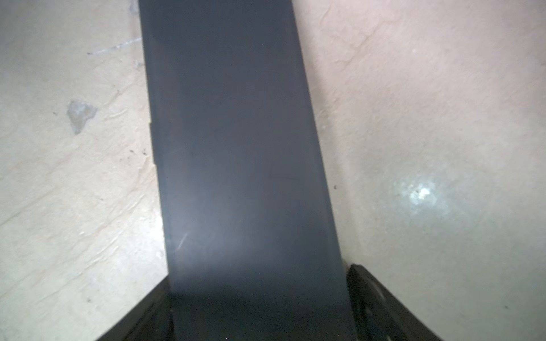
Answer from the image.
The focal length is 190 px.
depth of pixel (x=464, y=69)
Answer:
about 108 millimetres
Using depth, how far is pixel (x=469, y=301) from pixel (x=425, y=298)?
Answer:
about 22 millimetres
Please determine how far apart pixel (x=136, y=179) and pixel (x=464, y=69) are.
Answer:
about 191 millimetres
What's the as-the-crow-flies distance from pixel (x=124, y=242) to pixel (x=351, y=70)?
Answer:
about 151 millimetres
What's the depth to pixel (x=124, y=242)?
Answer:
about 101 millimetres
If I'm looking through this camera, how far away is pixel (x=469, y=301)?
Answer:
about 97 millimetres
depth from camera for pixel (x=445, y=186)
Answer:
about 102 millimetres
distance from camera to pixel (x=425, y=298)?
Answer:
about 97 millimetres
